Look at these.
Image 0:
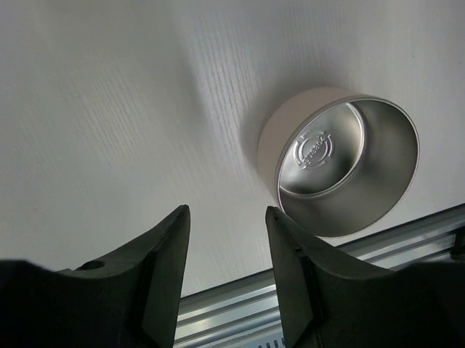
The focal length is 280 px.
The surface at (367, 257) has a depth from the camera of 34.4 centimeters.
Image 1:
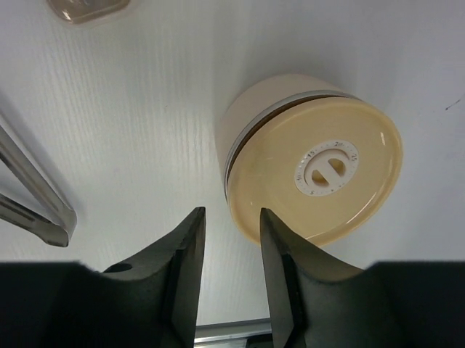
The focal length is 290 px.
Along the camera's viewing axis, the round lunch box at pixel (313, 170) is 17.7 centimeters out.
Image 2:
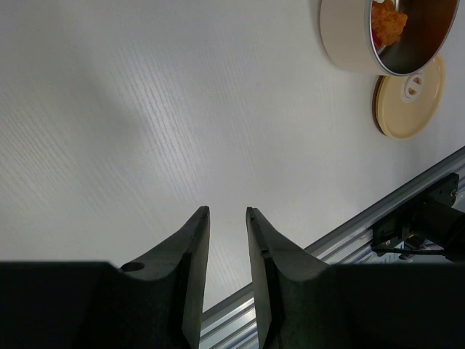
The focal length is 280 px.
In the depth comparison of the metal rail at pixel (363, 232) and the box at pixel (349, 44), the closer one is the box.
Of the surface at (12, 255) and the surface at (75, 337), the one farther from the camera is the surface at (12, 255).
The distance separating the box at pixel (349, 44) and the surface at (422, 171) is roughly 30.2 centimeters.
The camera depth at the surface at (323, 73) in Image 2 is 29.8 centimeters.
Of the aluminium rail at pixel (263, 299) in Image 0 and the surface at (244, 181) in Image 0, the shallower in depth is the surface at (244, 181) in Image 0.
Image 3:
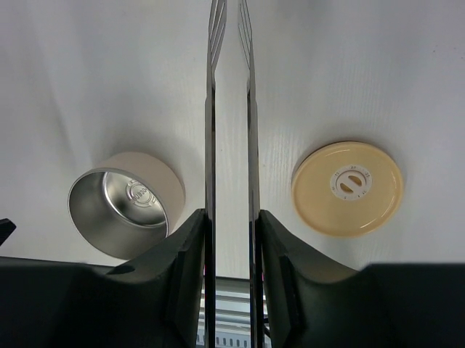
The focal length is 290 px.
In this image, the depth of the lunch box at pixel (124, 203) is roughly 36.9 centimeters.
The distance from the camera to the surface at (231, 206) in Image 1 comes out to 18.1 centimeters.
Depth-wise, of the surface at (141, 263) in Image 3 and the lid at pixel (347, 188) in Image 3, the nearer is the surface at (141, 263) in Image 3.
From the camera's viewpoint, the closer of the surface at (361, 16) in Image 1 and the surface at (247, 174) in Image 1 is the surface at (247, 174) in Image 1.
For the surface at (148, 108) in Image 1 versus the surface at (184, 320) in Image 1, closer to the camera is the surface at (184, 320) in Image 1.
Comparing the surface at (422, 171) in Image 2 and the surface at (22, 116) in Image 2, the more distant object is the surface at (422, 171) in Image 2.
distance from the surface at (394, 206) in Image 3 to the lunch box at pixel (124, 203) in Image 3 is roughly 32.2 centimeters
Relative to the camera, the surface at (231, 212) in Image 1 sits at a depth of 18.4 centimeters.
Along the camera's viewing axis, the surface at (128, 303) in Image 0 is 6.0 centimeters out.
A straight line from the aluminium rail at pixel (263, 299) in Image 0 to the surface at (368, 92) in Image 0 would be 25.6 centimeters long.
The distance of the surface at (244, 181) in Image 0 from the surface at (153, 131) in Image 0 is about 9.5 centimeters.
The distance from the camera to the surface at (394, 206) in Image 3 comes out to 30.1 centimeters.
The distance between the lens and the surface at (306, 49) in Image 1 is 20.5 centimeters.
